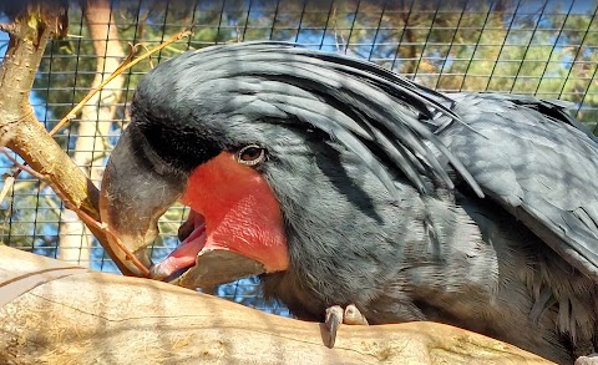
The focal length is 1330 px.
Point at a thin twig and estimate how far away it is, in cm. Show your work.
Location: (115, 75)
Edge pixels: (50, 131), (188, 29)
Size in the image = √((188 - 50)² + (131 - 29)²) = 172 px
Real size ≈ 10.5 cm
Depth = focal length · real size / size in the image = 1330 · 10.5 / 172 = 81.2 cm
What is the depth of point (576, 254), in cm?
73.8
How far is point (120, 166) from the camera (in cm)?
76.3
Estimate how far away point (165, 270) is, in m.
0.76
